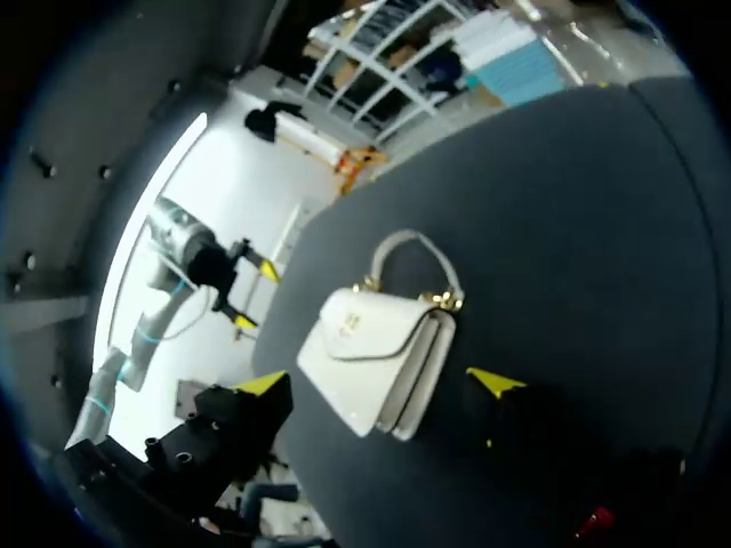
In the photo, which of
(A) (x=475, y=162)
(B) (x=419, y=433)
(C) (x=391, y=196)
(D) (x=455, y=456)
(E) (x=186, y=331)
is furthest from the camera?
(E) (x=186, y=331)

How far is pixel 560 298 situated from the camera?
0.154 m

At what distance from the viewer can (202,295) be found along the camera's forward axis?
2.219 meters

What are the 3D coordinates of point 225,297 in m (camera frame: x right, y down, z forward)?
(-0.266, 0.024, 0.367)

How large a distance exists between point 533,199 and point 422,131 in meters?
2.771

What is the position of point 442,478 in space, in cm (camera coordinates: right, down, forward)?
(5.8, 17.4, 15.9)

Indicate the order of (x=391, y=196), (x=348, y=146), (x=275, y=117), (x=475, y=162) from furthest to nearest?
(x=348, y=146) → (x=275, y=117) → (x=391, y=196) → (x=475, y=162)

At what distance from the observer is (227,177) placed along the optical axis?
7.723ft

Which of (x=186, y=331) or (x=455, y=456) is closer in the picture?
(x=455, y=456)

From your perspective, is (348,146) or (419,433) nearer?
(419,433)

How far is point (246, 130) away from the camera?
242.7cm

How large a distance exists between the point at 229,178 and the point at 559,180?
125.45 inches

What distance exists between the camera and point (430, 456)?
182mm

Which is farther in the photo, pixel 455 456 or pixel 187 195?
pixel 187 195

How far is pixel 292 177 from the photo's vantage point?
109.66 inches

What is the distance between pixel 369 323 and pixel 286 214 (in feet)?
9.479

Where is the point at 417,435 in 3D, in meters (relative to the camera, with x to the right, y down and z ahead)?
(0.040, 0.150, 0.204)

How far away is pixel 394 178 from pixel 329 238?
10.80 inches

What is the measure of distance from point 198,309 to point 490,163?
292.4 centimetres

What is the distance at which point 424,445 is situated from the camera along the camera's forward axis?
19.2 cm

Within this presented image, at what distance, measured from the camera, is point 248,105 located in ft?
7.958

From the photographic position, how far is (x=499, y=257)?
21.9 cm

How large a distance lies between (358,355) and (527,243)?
0.197 m
